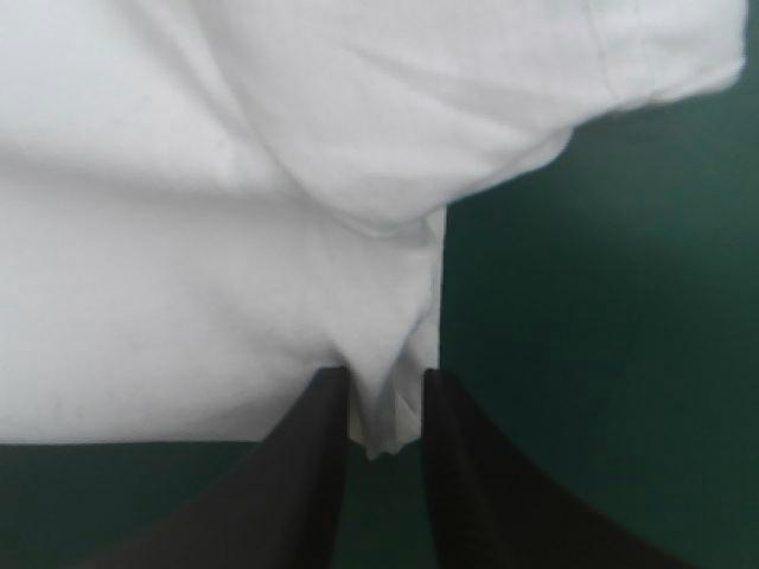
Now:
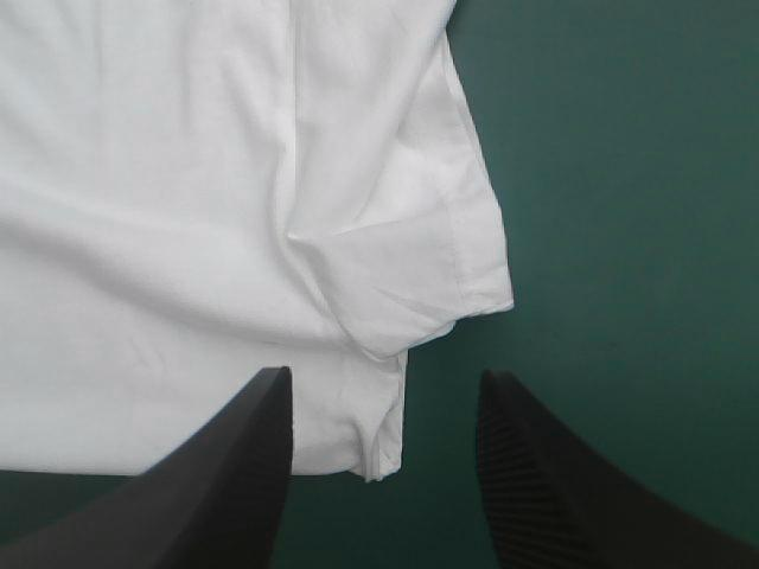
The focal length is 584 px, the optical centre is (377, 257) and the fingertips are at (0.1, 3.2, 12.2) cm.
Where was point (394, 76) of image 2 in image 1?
out of view
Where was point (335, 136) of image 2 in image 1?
out of view
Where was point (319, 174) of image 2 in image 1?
out of view
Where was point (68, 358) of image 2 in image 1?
out of view
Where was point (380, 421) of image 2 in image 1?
[395, 350]
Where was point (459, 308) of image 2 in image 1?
[590, 90]
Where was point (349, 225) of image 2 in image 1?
out of view
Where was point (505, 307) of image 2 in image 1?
[724, 80]
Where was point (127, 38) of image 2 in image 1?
out of view
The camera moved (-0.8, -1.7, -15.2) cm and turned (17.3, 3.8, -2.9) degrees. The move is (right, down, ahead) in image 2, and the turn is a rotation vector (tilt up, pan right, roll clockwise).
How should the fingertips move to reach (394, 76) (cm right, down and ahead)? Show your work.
Match in image 1: out of view, so can't triangulate
Depth by eye ≈ 25.7 cm
Right of the camera = (x - centre x) * depth / focal length = (394 - 377) * 25.7 / 584 = 0.7 cm
Down from the camera = (y - centre y) * depth / focal length = (76 - 257) * 25.7 / 584 = -8.0 cm
Offset = (right, down, depth) - fingertips = (0.7, -8.0, 25.7) - (0.1, 3.2, 12.2) = (0.6, -11.2, 13.5) cm
Between the fingers? no
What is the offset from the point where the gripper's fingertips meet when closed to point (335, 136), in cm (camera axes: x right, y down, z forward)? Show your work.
Match in image 1: out of view, so can't triangulate
Depth by eye ≈ 26.1 cm
Right of the camera = (x - centre x) * depth / focal length = (335 - 377) * 26.1 / 584 = -1.9 cm
Down from the camera = (y - centre y) * depth / focal length = (136 - 257) * 26.1 / 584 = -5.4 cm
Offset = (right, down, depth) - fingertips = (-1.9, -5.4, 26.1) - (0.1, 3.2, 12.2) = (-2.0, -8.6, 13.9) cm
Between the fingers? no
